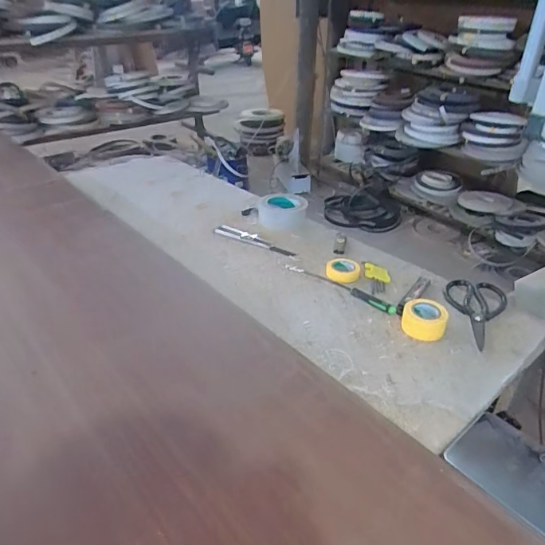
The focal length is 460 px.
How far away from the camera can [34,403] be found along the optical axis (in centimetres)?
57.5

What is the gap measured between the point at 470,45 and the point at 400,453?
235.2 centimetres

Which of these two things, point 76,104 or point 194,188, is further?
point 76,104

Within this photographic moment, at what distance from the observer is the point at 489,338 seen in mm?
700

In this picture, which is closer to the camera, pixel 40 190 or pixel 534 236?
pixel 40 190

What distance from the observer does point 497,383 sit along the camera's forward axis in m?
0.620

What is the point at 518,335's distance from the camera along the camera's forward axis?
0.698m

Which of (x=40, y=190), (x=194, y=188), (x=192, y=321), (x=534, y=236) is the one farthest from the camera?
(x=534, y=236)

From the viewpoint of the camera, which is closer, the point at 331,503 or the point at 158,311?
the point at 331,503

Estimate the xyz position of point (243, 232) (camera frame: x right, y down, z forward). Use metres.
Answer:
(-0.064, -0.088, 1.002)

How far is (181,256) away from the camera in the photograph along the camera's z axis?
3.062 ft

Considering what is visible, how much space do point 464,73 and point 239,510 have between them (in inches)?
98.34

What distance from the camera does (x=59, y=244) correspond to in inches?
36.39

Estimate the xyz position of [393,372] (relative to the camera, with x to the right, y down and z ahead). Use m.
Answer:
(0.169, 0.140, 0.641)

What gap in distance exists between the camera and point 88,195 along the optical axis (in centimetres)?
110.2

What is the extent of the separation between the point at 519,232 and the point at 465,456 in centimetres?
239.5

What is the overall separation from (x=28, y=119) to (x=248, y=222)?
174.5 cm

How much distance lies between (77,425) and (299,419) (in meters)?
0.265

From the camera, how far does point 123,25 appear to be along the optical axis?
8.256 feet

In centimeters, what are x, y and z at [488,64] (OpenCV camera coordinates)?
(106.5, -102.9, 225.6)

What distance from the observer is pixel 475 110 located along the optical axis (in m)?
2.443

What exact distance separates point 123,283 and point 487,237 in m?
2.440

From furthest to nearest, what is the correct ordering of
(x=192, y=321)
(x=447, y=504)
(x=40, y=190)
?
(x=40, y=190) → (x=192, y=321) → (x=447, y=504)
